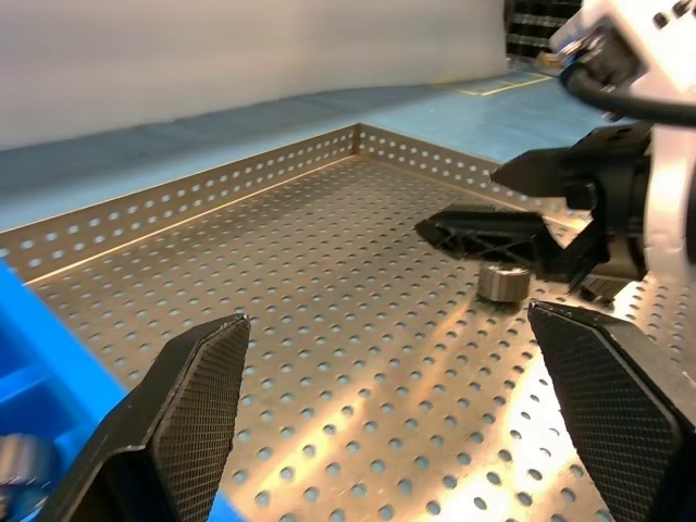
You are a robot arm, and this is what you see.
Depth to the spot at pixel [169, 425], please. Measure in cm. 6.4 cm
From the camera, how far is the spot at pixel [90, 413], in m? 0.153 m
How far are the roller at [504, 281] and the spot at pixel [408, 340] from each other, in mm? 84 mm
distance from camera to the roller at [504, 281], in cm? 29.8 cm
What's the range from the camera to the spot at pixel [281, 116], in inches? 24.1 in
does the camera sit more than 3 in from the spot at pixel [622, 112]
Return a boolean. true
